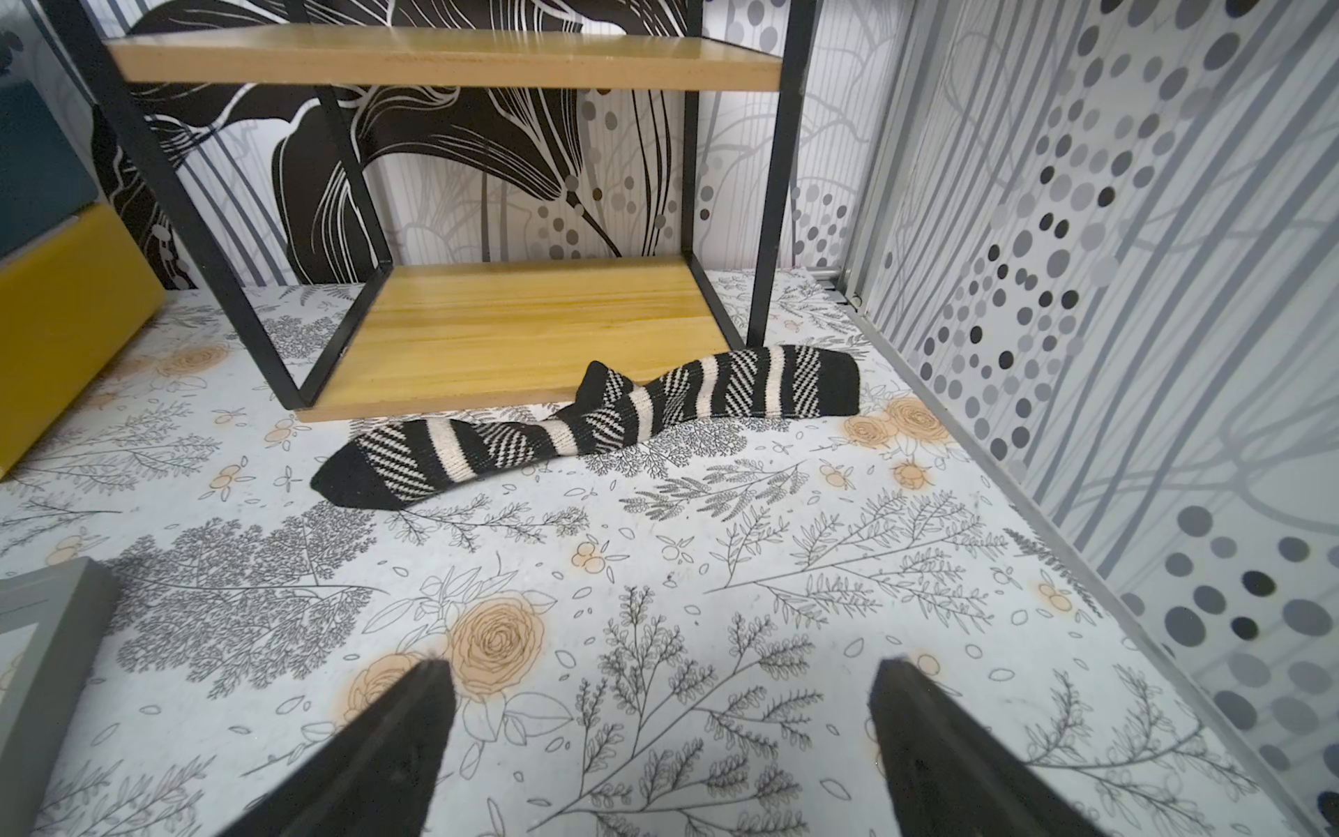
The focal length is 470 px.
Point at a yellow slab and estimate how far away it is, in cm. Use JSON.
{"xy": [471, 335], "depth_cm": 34.9}
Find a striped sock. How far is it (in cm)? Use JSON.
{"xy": [406, 460], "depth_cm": 23.5}
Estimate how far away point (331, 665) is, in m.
0.187
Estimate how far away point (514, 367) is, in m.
0.322
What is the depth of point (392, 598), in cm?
20.8
